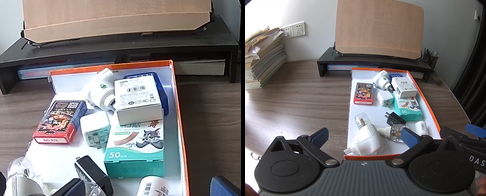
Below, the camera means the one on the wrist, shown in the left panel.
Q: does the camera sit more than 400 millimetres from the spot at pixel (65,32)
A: yes
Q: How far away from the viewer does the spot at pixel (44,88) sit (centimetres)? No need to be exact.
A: approx. 55 centimetres
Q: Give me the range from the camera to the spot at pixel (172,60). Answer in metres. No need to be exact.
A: approx. 0.45 metres
